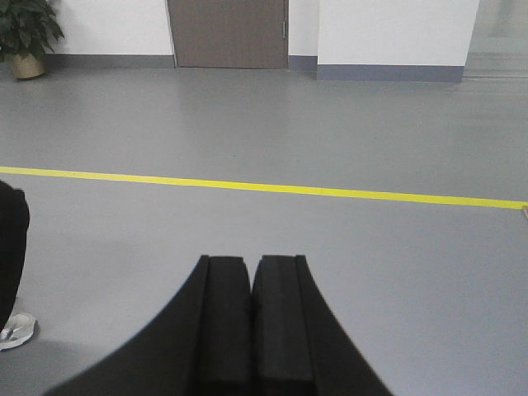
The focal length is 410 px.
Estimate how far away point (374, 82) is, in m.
2.843
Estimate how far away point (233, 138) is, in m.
2.211
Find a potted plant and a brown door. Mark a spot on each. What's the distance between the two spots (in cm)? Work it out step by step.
Potted plant: pixel (25, 34), depth: about 307.7 cm
Brown door: pixel (227, 34), depth: about 316.8 cm
Difference in the image plane: about 150.6 cm
Depth difference = 316.8 - 307.7 = 9.1 cm
Distance = sqrt(difference in the image plane^2 + depth difference^2) = sqrt(150.6^2 + 9.1^2) = 150.9 cm
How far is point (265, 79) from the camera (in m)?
3.007
